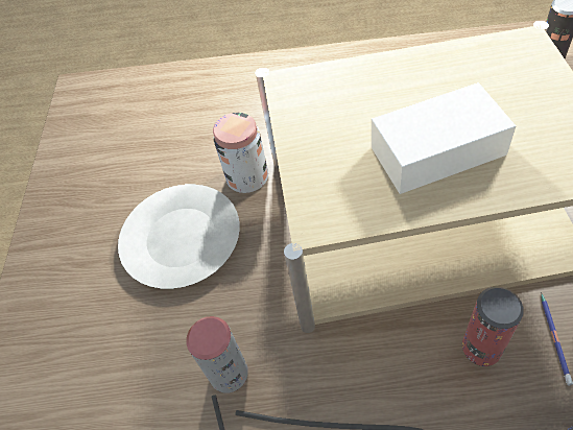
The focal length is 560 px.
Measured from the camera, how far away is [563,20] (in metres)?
0.944

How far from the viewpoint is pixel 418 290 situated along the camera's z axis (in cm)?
80.4

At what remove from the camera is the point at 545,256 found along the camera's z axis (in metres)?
0.811

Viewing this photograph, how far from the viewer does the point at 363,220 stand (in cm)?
64.9

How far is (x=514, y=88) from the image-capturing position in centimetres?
74.0

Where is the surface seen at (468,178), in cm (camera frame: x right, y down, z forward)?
(21.9, -4.3, 66.5)

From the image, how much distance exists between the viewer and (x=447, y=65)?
30.67 inches

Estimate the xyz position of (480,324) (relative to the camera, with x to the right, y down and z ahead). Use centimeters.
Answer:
(23.0, 12.9, 66.3)

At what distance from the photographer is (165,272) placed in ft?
2.869

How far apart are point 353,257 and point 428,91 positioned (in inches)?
10.54

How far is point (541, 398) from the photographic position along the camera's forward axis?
2.359ft

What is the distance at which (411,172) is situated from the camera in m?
0.636

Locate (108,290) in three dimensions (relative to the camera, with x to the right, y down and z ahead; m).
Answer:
(-0.272, 0.115, 0.880)
